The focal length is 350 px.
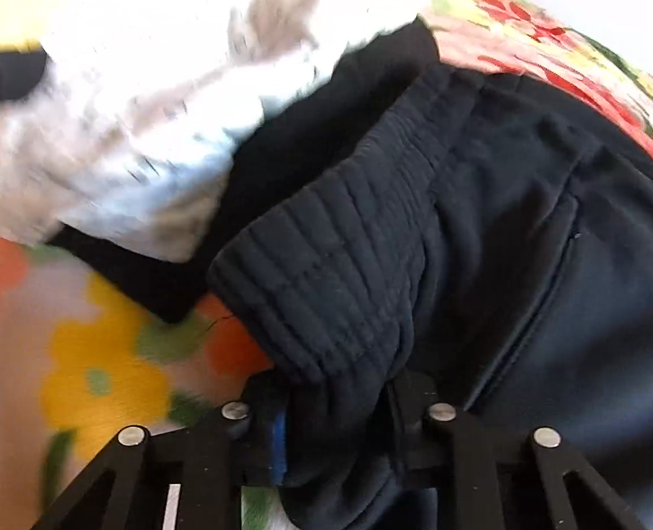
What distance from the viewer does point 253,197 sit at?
0.483ft

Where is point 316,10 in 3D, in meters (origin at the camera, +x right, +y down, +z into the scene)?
(-0.007, -0.143, 0.159)

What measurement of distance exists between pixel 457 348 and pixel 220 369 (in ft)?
0.317

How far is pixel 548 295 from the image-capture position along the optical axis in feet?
0.410

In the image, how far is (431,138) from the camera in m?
0.151

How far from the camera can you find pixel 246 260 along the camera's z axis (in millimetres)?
82

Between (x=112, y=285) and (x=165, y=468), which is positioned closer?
(x=165, y=468)

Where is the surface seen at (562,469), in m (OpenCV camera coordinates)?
(0.049, 0.043, 0.051)

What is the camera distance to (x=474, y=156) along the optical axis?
15.6 centimetres

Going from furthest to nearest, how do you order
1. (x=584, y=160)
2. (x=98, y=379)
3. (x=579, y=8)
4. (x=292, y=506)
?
(x=579, y=8) → (x=584, y=160) → (x=98, y=379) → (x=292, y=506)

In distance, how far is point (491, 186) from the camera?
5.89 inches

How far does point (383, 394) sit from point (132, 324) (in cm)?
12.0

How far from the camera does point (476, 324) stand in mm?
126

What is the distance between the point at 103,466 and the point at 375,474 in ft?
0.236

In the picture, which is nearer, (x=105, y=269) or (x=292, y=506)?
(x=292, y=506)

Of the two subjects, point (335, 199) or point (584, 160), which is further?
point (584, 160)

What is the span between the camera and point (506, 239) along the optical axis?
0.138 m

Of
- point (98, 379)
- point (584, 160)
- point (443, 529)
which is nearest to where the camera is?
point (443, 529)

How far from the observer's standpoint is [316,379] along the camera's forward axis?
0.087 meters

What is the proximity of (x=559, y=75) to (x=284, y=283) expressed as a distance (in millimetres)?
482

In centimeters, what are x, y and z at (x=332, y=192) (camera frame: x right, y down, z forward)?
(0.2, -1.9, 9.2)

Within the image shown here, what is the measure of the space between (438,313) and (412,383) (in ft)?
0.159

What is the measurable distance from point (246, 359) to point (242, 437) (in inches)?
2.80
